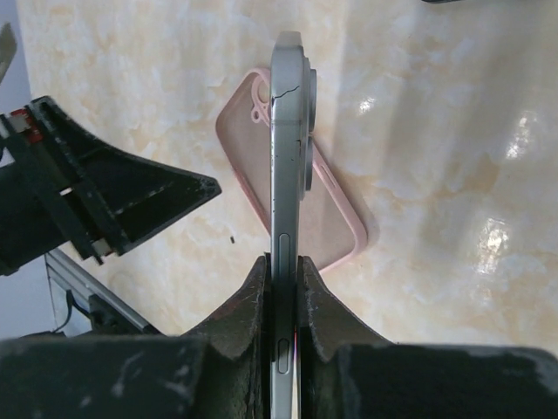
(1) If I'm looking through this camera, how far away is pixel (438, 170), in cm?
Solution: About 20.8 cm.
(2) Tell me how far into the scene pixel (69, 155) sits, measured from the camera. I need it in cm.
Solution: Approximately 22.2 cm.
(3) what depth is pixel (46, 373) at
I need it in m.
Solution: Pixel (46, 373) sits about 0.033 m away.
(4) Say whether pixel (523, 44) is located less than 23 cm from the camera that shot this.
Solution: Yes.
